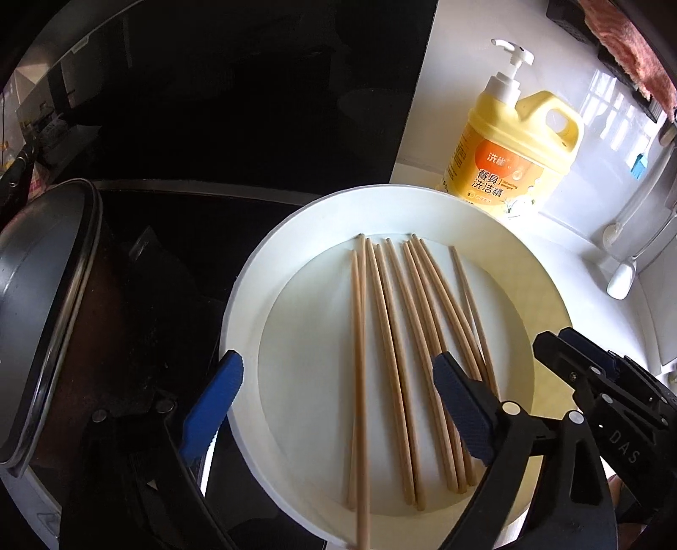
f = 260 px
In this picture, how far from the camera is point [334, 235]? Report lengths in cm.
23.8

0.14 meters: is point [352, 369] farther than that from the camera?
yep

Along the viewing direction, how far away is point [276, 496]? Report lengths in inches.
3.6

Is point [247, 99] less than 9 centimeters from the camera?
nope

